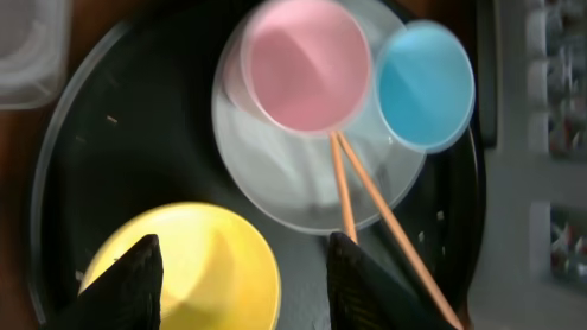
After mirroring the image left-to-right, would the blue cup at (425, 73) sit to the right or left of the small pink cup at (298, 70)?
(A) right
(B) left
(B)
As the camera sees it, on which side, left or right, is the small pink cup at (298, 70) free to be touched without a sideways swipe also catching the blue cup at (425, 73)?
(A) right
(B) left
(B)
